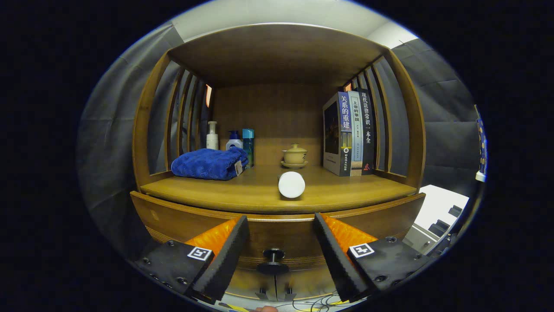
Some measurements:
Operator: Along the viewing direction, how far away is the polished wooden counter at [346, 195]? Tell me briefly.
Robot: Maybe 19.9 centimeters.
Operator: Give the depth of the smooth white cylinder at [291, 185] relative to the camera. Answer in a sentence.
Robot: It's roughly 18.9 centimeters from the lens.
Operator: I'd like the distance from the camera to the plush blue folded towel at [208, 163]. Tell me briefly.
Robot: 28.4 centimeters, roughly.
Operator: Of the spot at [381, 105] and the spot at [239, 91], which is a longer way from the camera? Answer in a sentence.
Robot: The spot at [239, 91] is the more distant one.
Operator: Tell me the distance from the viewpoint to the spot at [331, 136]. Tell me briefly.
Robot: 40.6 centimeters, roughly.
